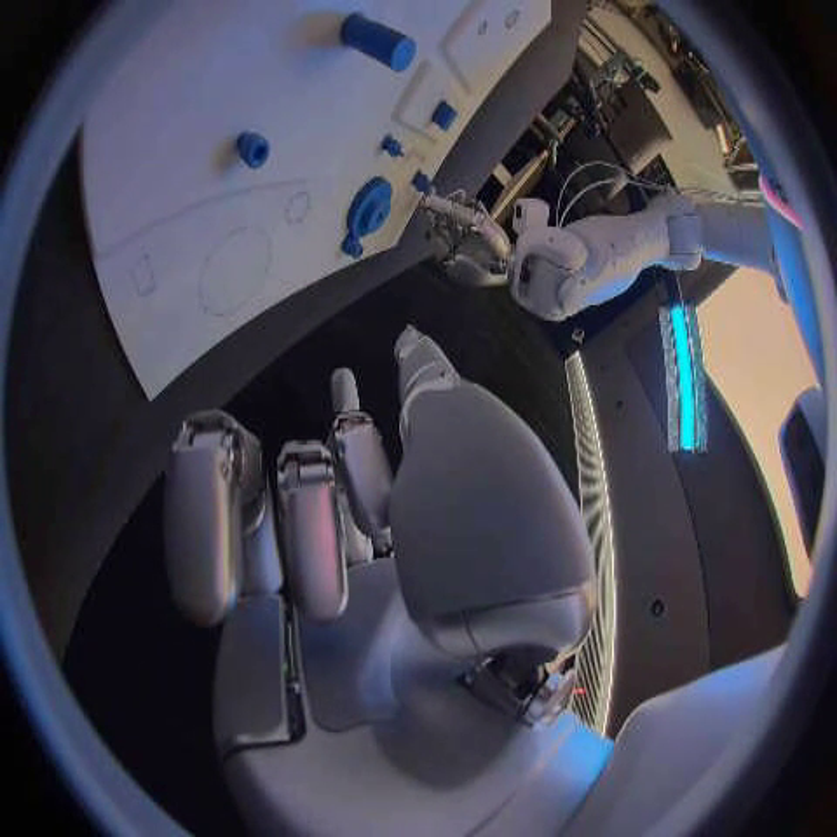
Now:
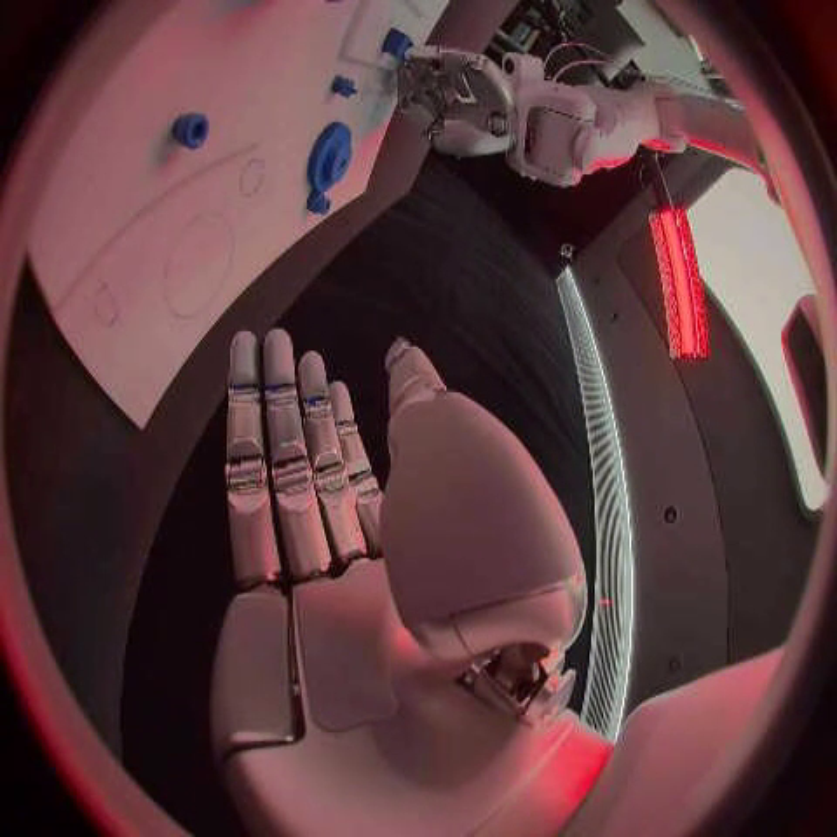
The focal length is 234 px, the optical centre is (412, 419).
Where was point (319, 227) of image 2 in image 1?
[349, 269]
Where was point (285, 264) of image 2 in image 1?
[312, 293]
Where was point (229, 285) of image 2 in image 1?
[259, 297]
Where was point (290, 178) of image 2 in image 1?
[331, 217]
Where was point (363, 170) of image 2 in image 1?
[397, 226]
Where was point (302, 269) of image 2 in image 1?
[327, 303]
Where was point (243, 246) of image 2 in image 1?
[279, 267]
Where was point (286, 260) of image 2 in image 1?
[314, 291]
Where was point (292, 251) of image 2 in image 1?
[320, 284]
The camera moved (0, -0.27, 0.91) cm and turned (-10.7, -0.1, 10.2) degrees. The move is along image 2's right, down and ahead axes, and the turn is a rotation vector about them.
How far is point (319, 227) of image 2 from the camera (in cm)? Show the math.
In image 1: (349, 269)
Lens distortion: too large to triangulate
Depth ≈ 27.3 cm
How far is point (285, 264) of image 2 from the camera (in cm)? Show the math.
In image 1: (312, 293)
Lens distortion: too large to triangulate
Depth ≈ 24.2 cm
